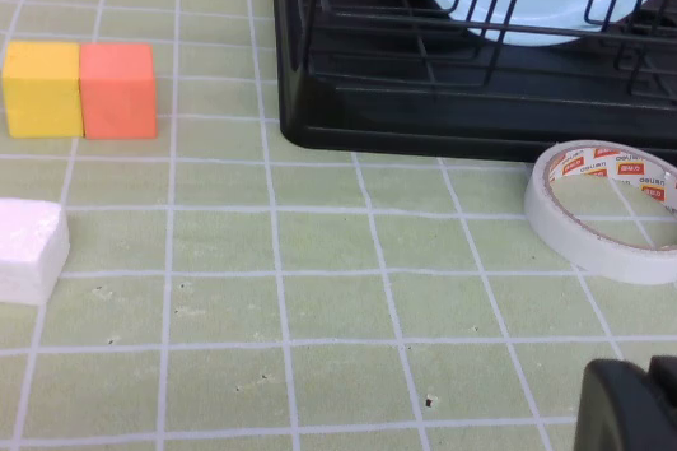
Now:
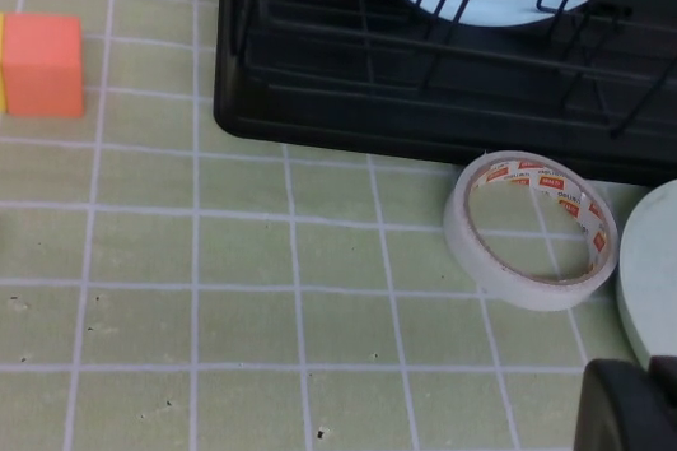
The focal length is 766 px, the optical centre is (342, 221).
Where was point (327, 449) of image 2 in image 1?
[438, 417]
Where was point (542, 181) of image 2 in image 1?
[621, 169]
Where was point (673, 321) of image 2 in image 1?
out of view
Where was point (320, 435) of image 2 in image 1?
[428, 403]
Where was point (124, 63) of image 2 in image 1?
[191, 95]
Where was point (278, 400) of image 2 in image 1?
[378, 372]
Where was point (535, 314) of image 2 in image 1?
[639, 287]
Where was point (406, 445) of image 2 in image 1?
[524, 412]
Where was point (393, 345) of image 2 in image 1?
[493, 320]
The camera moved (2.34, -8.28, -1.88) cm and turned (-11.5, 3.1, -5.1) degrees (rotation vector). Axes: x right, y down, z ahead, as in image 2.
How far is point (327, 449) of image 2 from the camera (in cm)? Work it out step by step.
Same point in image 1: (438, 417)
Lens distortion: small
With the camera's turn undone = (438, 417) rotated by (11.5, -3.1, 5.1) degrees = (383, 264)
Parallax in y = 264 - 449 = -185 px
Pixels from centre = 264 - 221 = 43 px
Depth = (focal length * move down - pixels from centre * move ahead) / parallax = (766 * (-8.28) - 43 * (-1.88)) / (-185) = (-6342.48 - (-80.84)) / (-185) = -6261.64 / (-185) = 33.8 cm
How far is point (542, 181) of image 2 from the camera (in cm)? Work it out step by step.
Same point in image 1: (621, 169)
Lens distortion: small
With the camera's turn undone = (621, 169) rotated by (11.5, -3.1, 5.1) degrees = (593, 37)
Parallax in y = 37 - 181 = -144 px
Pixels from centre = 37 - 221 = -184 px
Depth = (focal length * move down - pixels from centre * move ahead) / parallax = (766 * (-8.28) - (-184) * (-1.88)) / (-144) = (-6342.48 - 345.92) / (-144) = -6688.4 / (-144) = 46.4 cm
